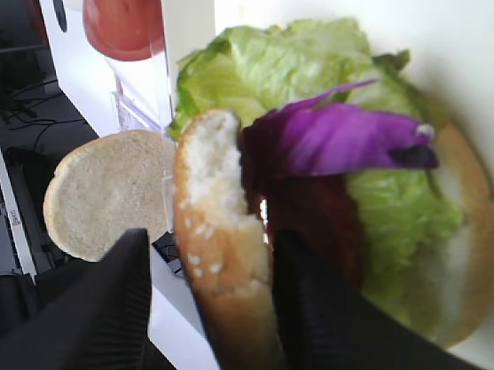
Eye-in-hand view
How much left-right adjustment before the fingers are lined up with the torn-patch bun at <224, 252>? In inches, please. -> 0.1 inches to the right
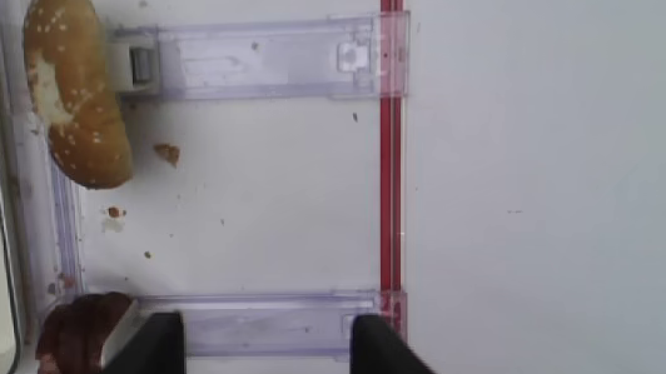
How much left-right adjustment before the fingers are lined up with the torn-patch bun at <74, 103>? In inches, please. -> 2.7 inches to the left
